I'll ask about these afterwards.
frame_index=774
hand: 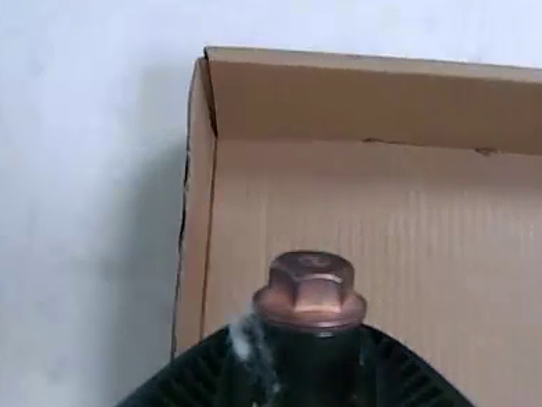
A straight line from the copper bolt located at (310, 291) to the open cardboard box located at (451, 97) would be 9.5 centimeters long.
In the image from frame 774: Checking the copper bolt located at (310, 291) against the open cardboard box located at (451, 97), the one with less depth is the copper bolt.
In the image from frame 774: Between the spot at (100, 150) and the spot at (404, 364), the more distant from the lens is the spot at (100, 150).
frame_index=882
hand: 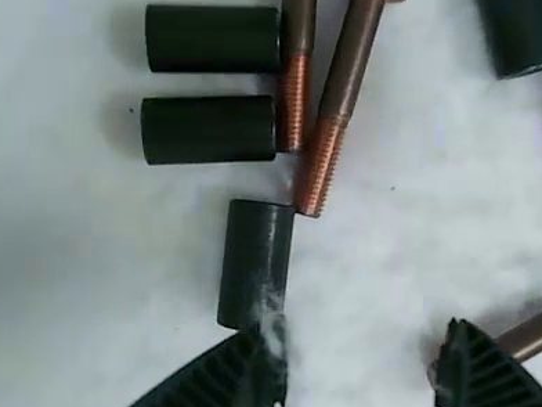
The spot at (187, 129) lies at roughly 15.9 centimeters from the camera.
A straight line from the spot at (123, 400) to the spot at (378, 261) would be 8.0 centimeters long.
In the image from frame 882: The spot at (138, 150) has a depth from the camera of 17.3 centimeters.
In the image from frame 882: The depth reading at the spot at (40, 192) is 17.1 centimeters.
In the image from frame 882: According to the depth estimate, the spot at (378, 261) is 17.6 centimeters from the camera.
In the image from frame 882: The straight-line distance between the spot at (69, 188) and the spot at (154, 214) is 2.3 centimeters.
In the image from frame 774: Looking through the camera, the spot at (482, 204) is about 20.9 centimeters away.
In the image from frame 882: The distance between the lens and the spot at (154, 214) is 17.3 centimeters.
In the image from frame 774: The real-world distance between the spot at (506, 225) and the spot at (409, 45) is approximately 7.5 centimeters.
